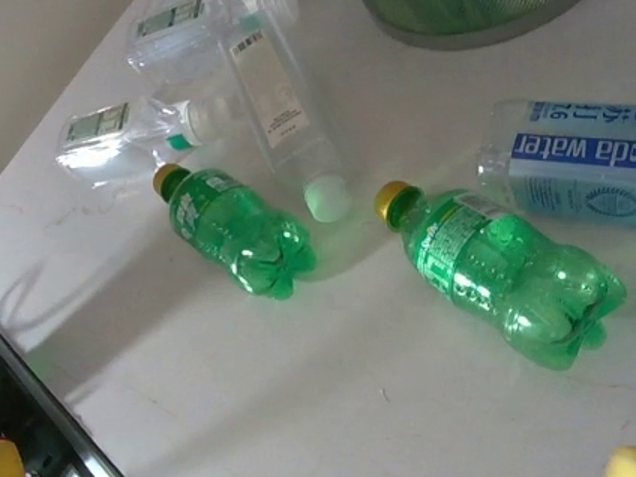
From the camera's view, to reach the yellow cap at 168,168, which way must the blue label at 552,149 travel horizontally? Format: JSON

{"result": "left"}

Based on the photo, which is farther from the gripper's fingertips: the smaller green bottle at 258,243 or the larger green bottle at 542,291? Format: JSON

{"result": "smaller green bottle"}

depth check: moving the blue label to the yellow cap at 168,168, does it go closer to the camera or farther from it? Format: JSON

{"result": "farther"}

Considering only the image's vertical axis, to reach the blue label, which way does the smaller green bottle at 258,243 need to move? Format: JSON

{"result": "up"}

